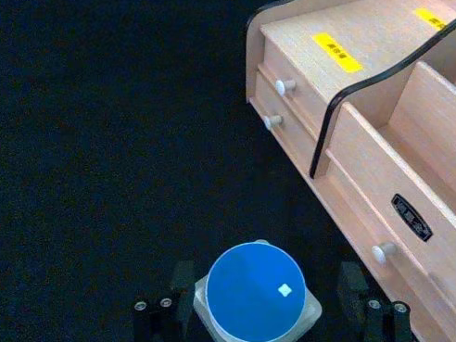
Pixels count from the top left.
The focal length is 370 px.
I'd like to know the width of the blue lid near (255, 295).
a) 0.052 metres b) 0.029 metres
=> a
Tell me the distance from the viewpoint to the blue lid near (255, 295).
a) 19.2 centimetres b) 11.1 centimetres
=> a
